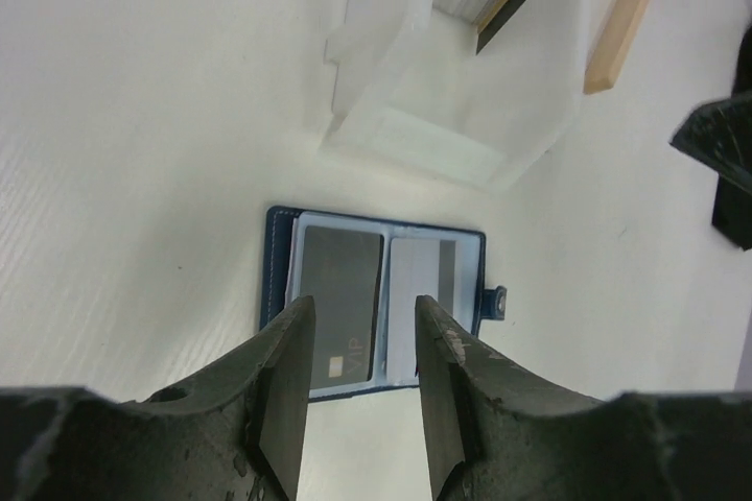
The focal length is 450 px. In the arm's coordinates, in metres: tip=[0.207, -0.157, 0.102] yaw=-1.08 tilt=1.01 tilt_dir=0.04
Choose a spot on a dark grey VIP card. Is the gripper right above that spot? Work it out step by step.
Dark grey VIP card: pixel (339, 273)
Going straight down, the gripper lands at: (260, 286)
Offset right in the image ≈ 0.045 m
Offset up in the image ≈ 0.005 m
Image right, in the arm's axes = (cos(yaw), sin(yaw)) = (cos(-1.08), sin(-1.08)) = (0.471, -0.882)
Image up, in the arm's axes = (-sin(yaw), cos(yaw)) = (0.882, 0.471)
Move = offset right * image right + offset up * image up = 0.045 * (0.471, -0.882) + 0.005 * (0.882, 0.471) = (0.026, -0.037) m
New position = tip + move = (0.207, -0.157) + (0.026, -0.037) = (0.233, -0.194) m
Length of the move = sqrt(0.026^2 + (-0.037)^2) = 0.045 m
Lined up (within 0.02 m)? 0.045 >= 0.02, so no
